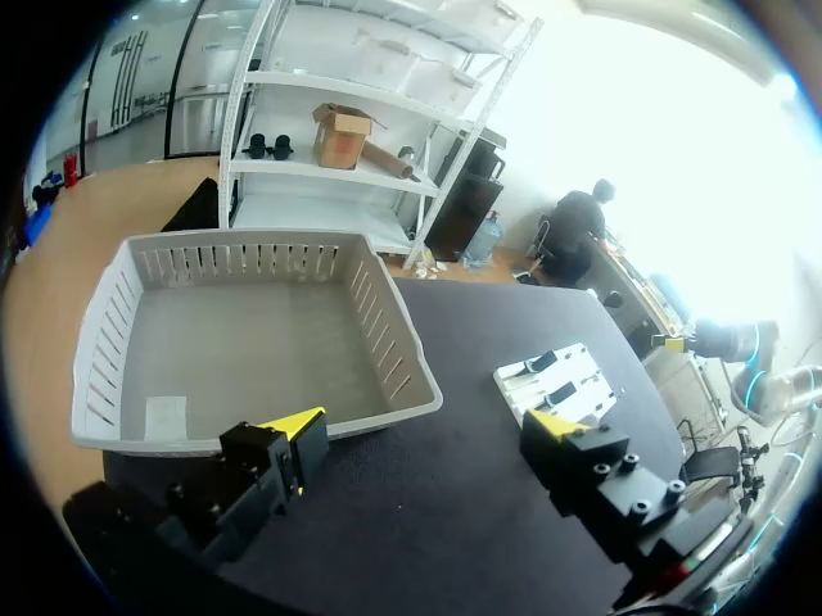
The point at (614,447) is 0.21 m above the table.
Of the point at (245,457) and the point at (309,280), the point at (245,457) is higher.
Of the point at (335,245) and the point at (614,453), the point at (614,453) is higher.
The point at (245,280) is 0.00 m above the table.
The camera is 0.25 m above the table.
